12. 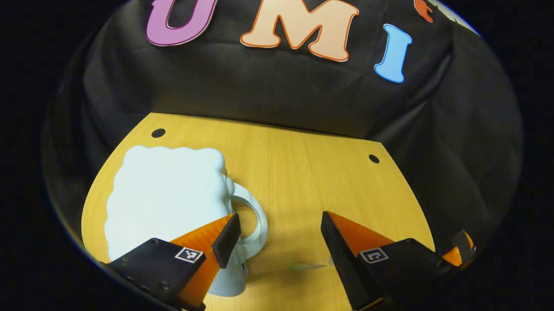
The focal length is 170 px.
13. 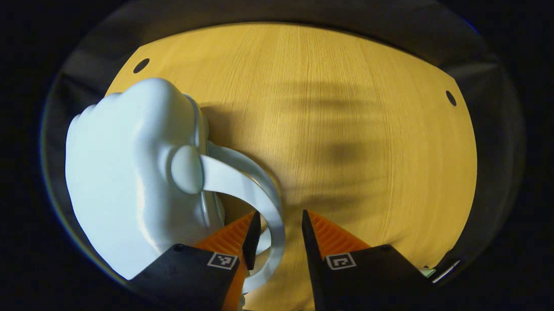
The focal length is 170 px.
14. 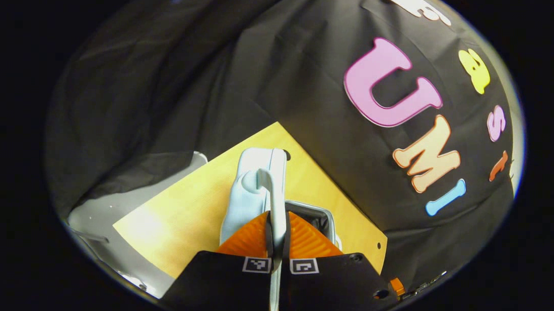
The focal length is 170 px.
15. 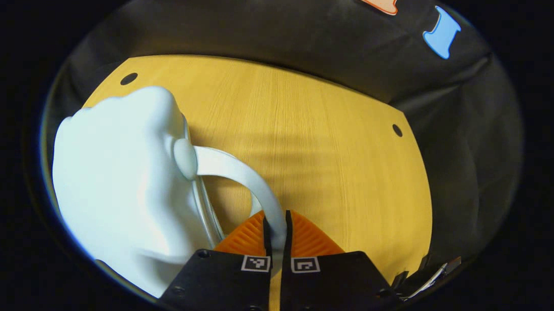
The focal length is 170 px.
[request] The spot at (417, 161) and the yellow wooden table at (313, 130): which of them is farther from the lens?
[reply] spot at (417, 161)
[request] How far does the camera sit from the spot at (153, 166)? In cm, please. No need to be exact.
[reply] 10
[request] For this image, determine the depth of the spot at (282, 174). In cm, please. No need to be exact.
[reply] 27
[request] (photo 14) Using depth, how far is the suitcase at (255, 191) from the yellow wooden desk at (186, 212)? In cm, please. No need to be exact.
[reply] 22
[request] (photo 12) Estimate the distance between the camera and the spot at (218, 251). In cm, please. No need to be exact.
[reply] 9
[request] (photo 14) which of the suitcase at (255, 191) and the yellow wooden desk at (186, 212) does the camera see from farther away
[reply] yellow wooden desk
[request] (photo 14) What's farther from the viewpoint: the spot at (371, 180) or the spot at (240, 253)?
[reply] spot at (371, 180)
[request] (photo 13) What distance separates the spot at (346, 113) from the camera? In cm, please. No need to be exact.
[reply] 22
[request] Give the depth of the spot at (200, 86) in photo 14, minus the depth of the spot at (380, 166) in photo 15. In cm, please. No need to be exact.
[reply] 24
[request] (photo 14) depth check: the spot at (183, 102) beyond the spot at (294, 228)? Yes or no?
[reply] Yes.
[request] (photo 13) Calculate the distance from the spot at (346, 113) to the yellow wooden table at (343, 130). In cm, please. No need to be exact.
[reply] 3
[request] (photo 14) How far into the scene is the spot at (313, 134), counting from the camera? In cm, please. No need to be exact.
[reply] 65
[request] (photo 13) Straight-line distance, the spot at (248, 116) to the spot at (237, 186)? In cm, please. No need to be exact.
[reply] 14
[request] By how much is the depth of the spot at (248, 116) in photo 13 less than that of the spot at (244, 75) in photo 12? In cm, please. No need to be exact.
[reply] 24
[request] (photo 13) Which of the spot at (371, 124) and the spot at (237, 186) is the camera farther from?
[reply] spot at (371, 124)
